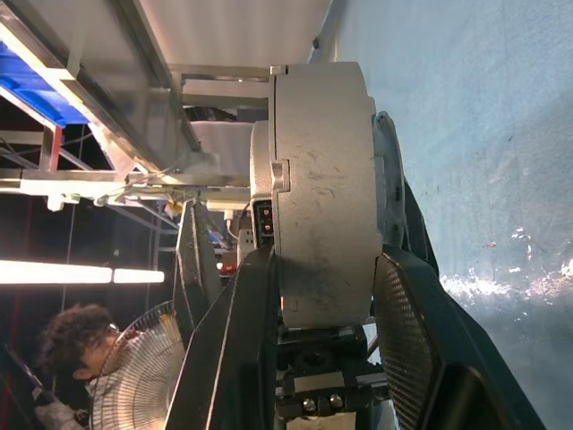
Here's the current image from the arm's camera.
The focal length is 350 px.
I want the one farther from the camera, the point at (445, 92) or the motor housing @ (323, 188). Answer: The point at (445, 92).
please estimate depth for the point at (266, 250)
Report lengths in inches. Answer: Around 3.6 in.
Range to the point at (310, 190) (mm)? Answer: Around 89 mm.
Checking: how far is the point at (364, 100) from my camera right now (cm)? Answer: Around 9.6 cm.
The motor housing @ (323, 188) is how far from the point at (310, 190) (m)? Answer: Around 0.003 m.
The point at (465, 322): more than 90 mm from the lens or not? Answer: No.
